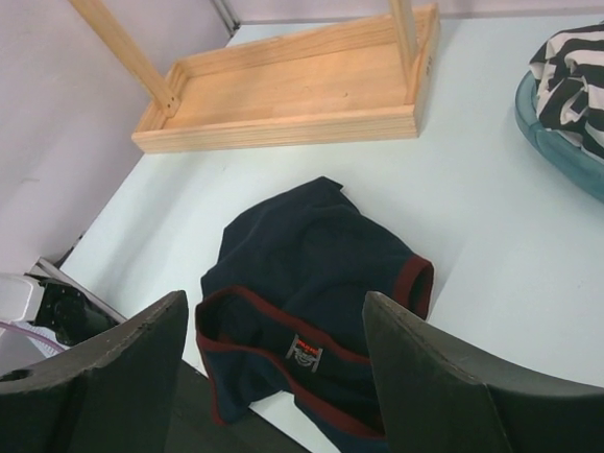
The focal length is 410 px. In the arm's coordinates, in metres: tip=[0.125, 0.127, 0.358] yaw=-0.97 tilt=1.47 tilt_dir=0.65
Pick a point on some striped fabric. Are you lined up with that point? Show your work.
Striped fabric: pixel (569, 67)
Going straight down, the gripper lands at: (426, 436)
Offset right in the picture: about 0.219 m
Offset up in the picture: about 0.311 m
Picture right, in the arm's axes = (cos(yaw), sin(yaw)) = (cos(-0.97), sin(-0.97)) = (0.565, -0.825)
Picture up, in the arm's axes = (-sin(yaw), cos(yaw)) = (0.825, 0.565)
Move = offset right * picture right + offset up * picture up = 0.219 * (0.565, -0.825) + 0.311 * (0.825, 0.565) = (0.380, -0.005) m
New position = tip + move = (0.125, 0.127) + (0.380, -0.005) = (0.505, 0.122) m
Distance to move = sqrt(0.380^2 + (-0.005)^2) = 0.380 m
Lined up (within 0.02 m)? 0.380 >= 0.02, so no
